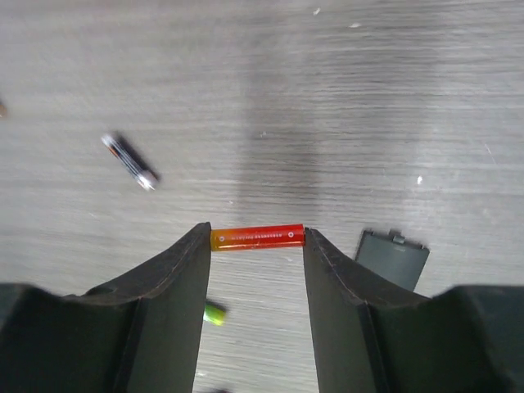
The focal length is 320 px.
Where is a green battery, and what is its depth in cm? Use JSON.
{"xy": [214, 314], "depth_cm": 22.0}
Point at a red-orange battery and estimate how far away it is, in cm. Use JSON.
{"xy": [277, 237], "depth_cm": 14.6}
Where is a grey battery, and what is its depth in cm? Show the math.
Pixel: (115, 143)
Edges: (106, 134), (154, 187)
Apparent size = √((154 − 106)² + (187 − 134)²) = 72 px
Actual size ≈ 4.5 cm
Distance = focal length × actual size ÷ apparent size = 320 × 4.5 ÷ 72 = 20.0 cm
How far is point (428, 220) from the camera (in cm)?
18.3
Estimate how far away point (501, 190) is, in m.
0.171
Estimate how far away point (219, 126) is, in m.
0.195
